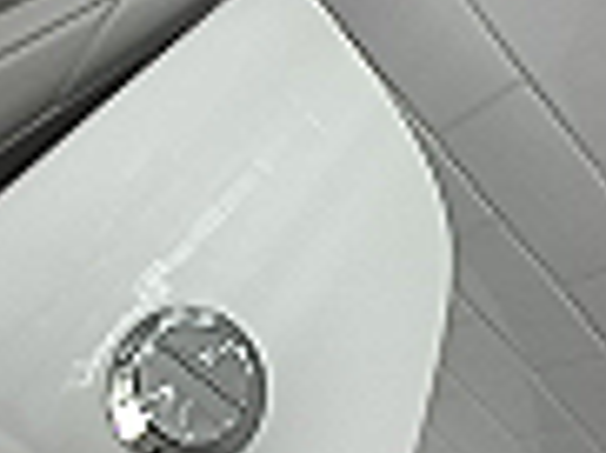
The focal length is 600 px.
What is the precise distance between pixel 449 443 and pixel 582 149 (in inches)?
15.83

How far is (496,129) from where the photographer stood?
0.412 metres

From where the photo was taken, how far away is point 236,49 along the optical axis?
31.6 cm

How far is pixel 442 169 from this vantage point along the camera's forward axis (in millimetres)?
450

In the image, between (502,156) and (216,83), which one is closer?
(216,83)

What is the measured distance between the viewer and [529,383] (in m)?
0.535

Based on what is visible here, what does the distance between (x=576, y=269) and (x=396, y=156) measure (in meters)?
0.191

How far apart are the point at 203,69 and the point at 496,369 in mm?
399

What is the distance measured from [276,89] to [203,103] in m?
0.047

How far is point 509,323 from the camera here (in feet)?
1.659

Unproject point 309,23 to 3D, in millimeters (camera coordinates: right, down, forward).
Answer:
(5, -117, 354)

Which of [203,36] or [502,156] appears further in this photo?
[502,156]

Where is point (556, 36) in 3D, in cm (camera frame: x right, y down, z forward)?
(15.3, -11.5, 35.9)

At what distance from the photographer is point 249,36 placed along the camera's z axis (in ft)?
1.061

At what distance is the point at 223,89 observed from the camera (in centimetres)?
30.0

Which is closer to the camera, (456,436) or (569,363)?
(569,363)

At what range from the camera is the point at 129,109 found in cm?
26.6
